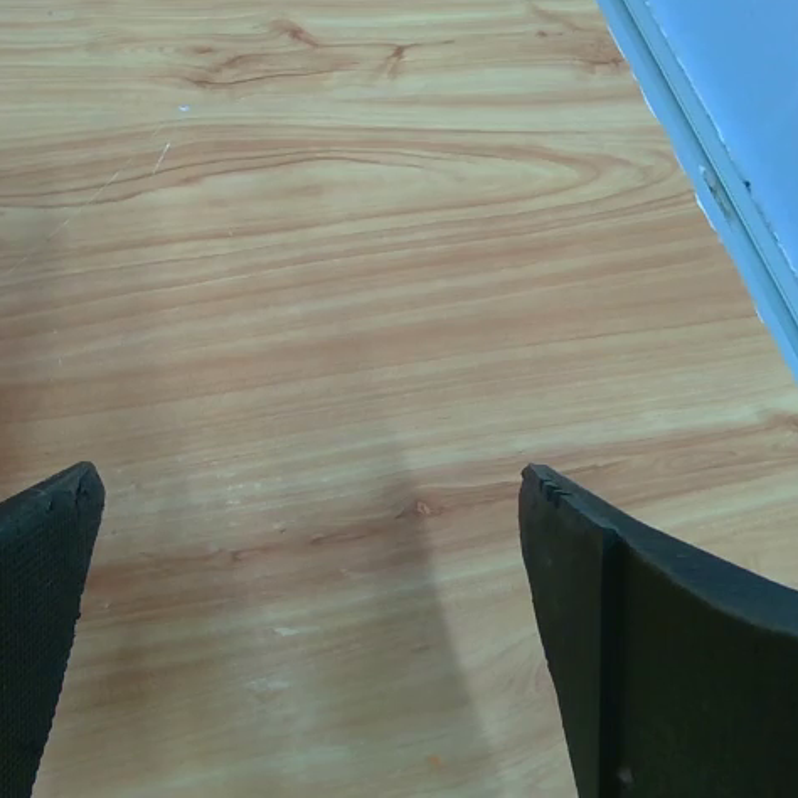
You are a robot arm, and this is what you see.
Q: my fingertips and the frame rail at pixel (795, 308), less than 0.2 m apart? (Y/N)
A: N.
